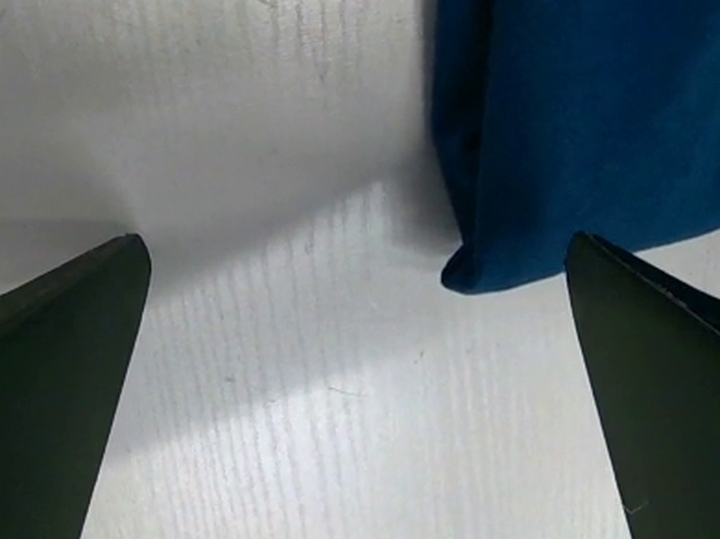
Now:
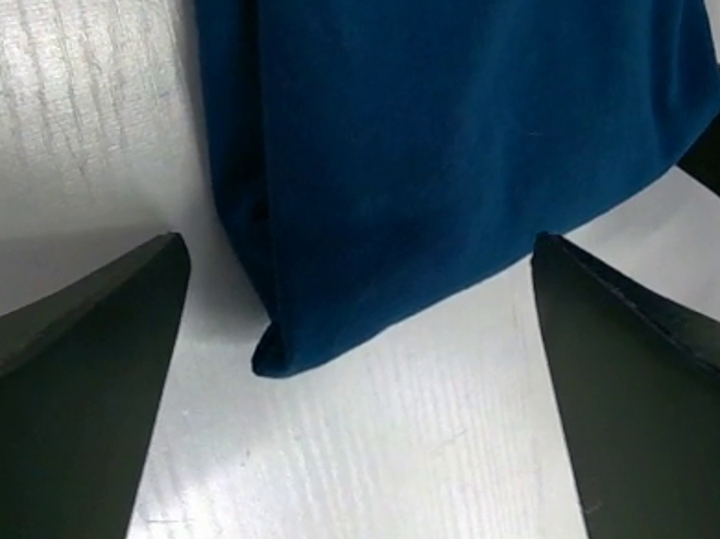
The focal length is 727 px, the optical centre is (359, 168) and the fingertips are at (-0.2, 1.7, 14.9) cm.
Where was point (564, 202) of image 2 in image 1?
out of view
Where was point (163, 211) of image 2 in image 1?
[384, 126]
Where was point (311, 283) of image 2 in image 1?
[508, 214]
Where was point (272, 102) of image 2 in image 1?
[495, 41]
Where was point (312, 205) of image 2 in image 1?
[517, 142]
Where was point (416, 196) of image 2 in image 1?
[623, 151]
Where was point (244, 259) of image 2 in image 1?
[450, 181]
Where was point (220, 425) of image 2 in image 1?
[403, 323]
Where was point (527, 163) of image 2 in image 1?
out of view
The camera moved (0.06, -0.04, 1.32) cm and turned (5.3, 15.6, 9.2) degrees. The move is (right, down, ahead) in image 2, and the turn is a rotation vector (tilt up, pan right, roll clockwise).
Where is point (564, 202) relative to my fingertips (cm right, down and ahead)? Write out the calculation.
In image 1: out of view, so can't triangulate
Estimated depth ~ 20.6 cm
Right of the camera = (x - centre x) * depth / focal length = (564 - 359) * 20.6 / 727 = 5.8 cm
Down from the camera = (y - centre y) * depth / focal length = (202 - 168) * 20.6 / 727 = 1.0 cm
Offset = (right, down, depth) - fingertips = (5.8, 1.0, 20.6) - (-0.2, 1.7, 14.9) = (6.0, -0.7, 5.7) cm
If I closed now, would that point be between the fingertips? no
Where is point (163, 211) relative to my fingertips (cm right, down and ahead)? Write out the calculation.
In image 1: (384, 126)
Lens distortion: small
Corrected for the turn = (384, 126) rotated by (-5.3, -15.6, -9.2) degrees = (182, 206)
Disparity in x = 182 - 163 = 19 px
Pixels from centre = 182 - 359 = -177 px
Depth = (focal length * move right - pixels from centre * move ahead) / disparity = (727 * 0.06 - (-177) * 1.32) / 19 = (43.62 - (-233.64)) / 19 = 277.26 / 19 = 14.6 cm
Right of the camera = (x - centre x) * depth / focal length = (163 - 359) * 14.6 / 727 = -3.9 cm
Down from the camera = (y - centre y) * depth / focal length = (211 - 168) * 14.6 / 727 = 0.9 cm
Offset = (right, down, depth) - fingertips = (-3.9, 0.9, 14.6) - (-0.2, 1.7, 14.9) = (-3.7, -0.8, -0.3) cm
If I closed now, would that point be between the fingertips? maybe
